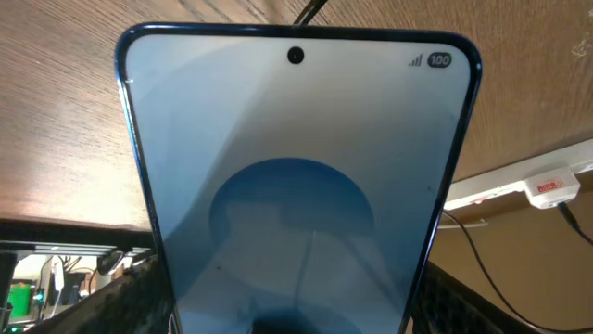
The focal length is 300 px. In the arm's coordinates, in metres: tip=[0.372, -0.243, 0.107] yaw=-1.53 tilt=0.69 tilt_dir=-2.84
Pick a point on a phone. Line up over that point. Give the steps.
Phone: pixel (297, 123)
Going straight down, the gripper lands at: (293, 274)
Offset right in the image ≈ 0.006 m
Offset up in the image ≈ 0.046 m
Image right, in the arm's axes = (cos(yaw), sin(yaw)) = (cos(-1.53), sin(-1.53)) = (0.041, -0.999)
Image up, in the arm's axes = (-sin(yaw), cos(yaw)) = (0.999, 0.041)
Move = offset right × image right + offset up × image up = 0.006 × (0.041, -0.999) + 0.046 × (0.999, 0.041) = (0.046, -0.004) m
Target = tip + move = (0.372, -0.243) + (0.046, -0.004) = (0.418, -0.247) m
Length of the move = √(0.046² + (-0.004)²) = 0.046 m
Lined up before moving (within 0.02 m)? 0.046 ≥ 0.02, so no
